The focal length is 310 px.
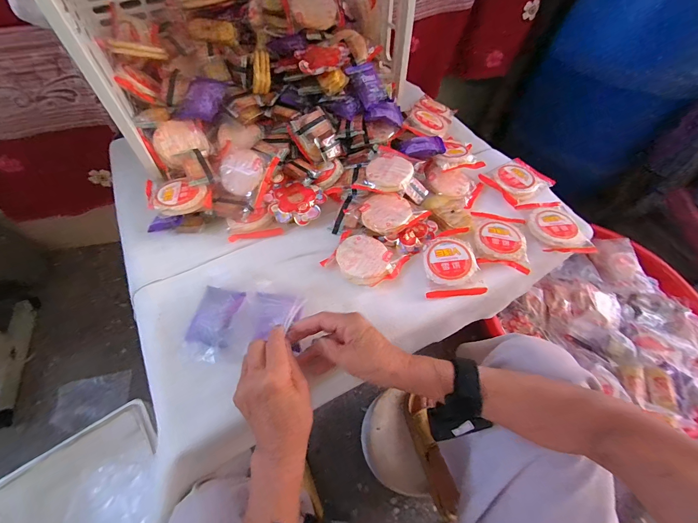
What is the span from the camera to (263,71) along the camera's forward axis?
51.3 cm

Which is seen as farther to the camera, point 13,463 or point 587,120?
point 587,120

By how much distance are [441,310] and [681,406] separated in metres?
0.631

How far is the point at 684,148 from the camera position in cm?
86.0

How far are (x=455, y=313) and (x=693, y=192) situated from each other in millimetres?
929

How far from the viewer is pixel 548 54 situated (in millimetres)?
1069

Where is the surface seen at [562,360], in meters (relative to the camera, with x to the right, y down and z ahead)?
(0.260, 0.120, 0.380)

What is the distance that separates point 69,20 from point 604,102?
1.333 m

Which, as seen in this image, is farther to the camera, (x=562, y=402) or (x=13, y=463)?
(x=13, y=463)

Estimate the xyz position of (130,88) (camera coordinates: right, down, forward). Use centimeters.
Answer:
(-33.5, -26.6, 48.0)

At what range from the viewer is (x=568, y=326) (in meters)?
0.768

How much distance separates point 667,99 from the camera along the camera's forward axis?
848mm

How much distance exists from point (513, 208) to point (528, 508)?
1.402 ft

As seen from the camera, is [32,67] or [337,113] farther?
[32,67]

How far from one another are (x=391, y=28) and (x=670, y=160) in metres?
0.925

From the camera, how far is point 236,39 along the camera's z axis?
55.7cm

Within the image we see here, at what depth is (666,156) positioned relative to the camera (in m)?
0.915

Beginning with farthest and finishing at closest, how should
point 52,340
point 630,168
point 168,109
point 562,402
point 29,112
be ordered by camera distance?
point 630,168 > point 52,340 > point 29,112 > point 168,109 > point 562,402

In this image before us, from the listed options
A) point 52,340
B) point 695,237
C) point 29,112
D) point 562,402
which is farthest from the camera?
point 695,237

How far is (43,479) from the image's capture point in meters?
0.535

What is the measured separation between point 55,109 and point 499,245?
3.153ft

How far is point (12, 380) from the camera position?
0.749 m

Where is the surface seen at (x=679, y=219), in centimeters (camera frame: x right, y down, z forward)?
(99.6, -12.6, 94.4)
